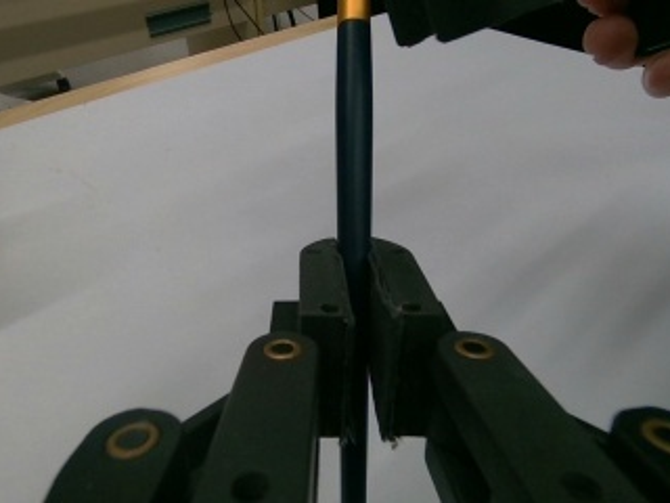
Does the make-up brush at pixel column 354, row 137 lie beyond 2 inches of the camera? (yes/no) yes
Is the camera more than 30 inches away from point column 97, row 34? (yes/no) yes
Point column 436, row 263 or point column 413, row 365: which one is farther away from the camera? Point column 436, row 263 is the more distant one.
How far does point column 49, row 28 lie from the point of view of this shot? 45.2 inches or so.
What is the distance between the camera and point column 356, row 225? I'd estimate 3.4 inches.
What's the range from the camera to point column 593, row 248? That's 9.4 inches.
Estimate depth: point column 101, row 208. Roughly 10.4 inches from the viewpoint.
Please give distance of point column 356, row 225 from the make-up brush at pixel column 354, row 137. 0.6 inches or so.
